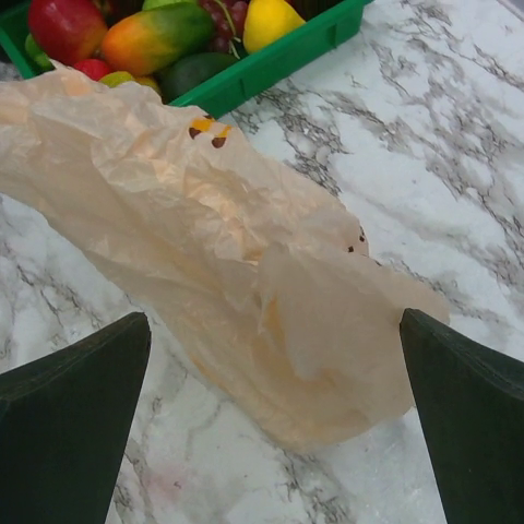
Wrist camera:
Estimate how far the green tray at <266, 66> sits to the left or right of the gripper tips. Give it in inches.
left 0.7in
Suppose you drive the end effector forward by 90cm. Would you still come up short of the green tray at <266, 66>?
no
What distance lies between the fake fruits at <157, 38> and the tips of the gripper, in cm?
38.8cm
